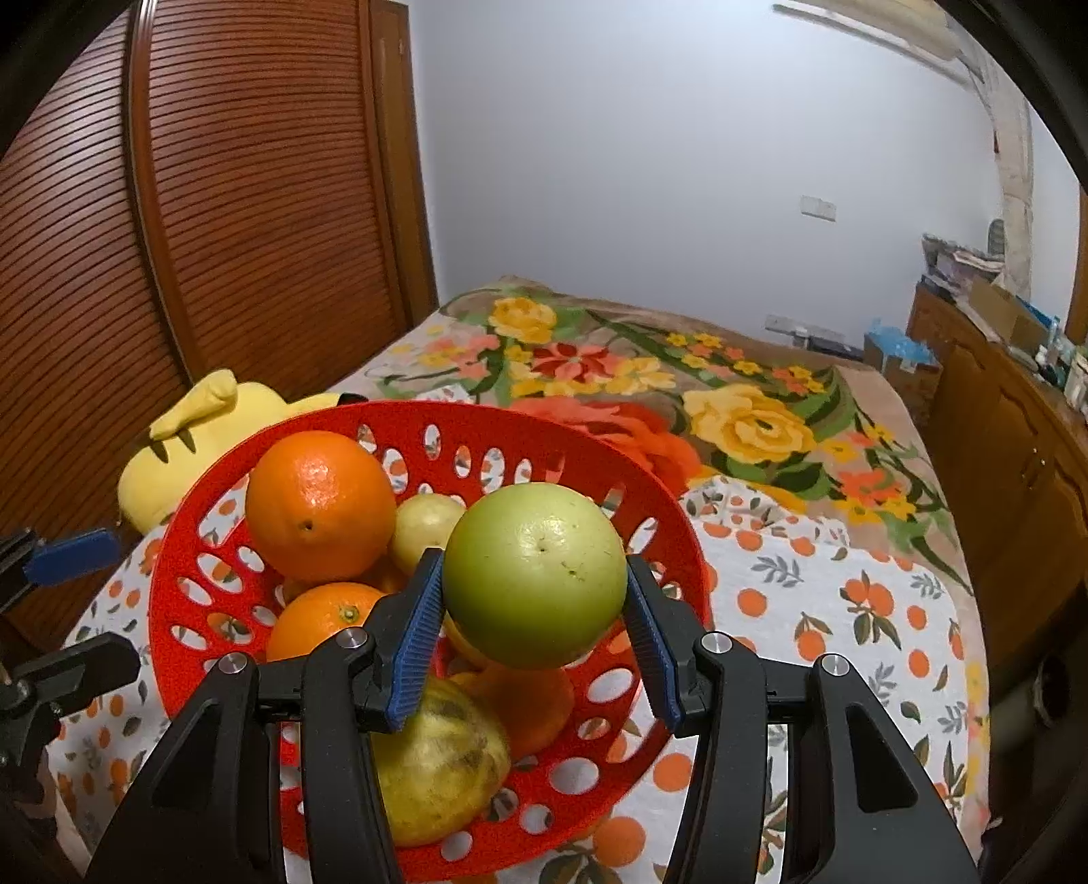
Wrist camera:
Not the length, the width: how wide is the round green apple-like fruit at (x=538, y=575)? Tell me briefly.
That'd be about 4.6cm.
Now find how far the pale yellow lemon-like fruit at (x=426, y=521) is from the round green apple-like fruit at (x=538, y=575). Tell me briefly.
The distance is about 13.0cm.
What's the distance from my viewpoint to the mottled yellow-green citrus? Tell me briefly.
I'd estimate 8.3cm.
